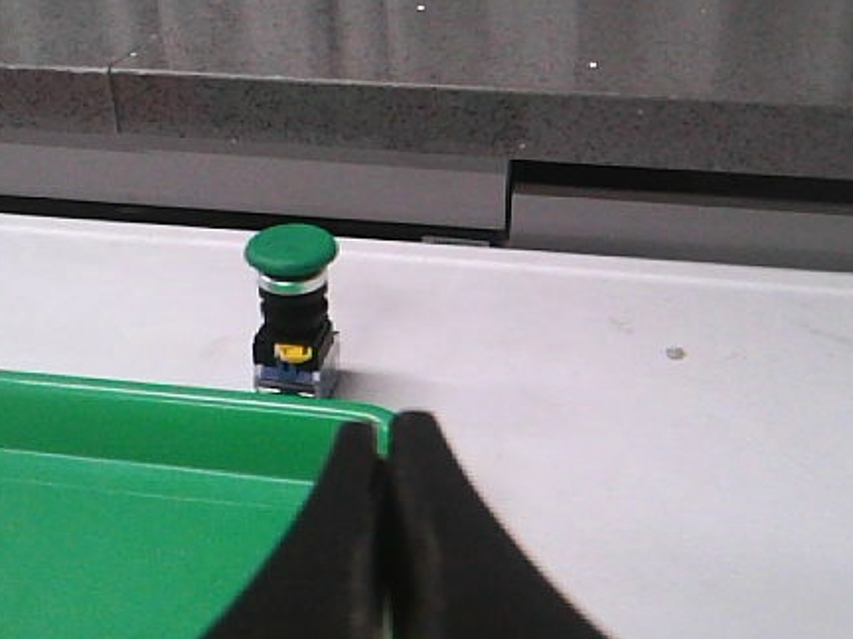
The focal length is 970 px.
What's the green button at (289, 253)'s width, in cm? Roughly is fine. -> 4
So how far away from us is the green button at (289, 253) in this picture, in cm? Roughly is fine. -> 39
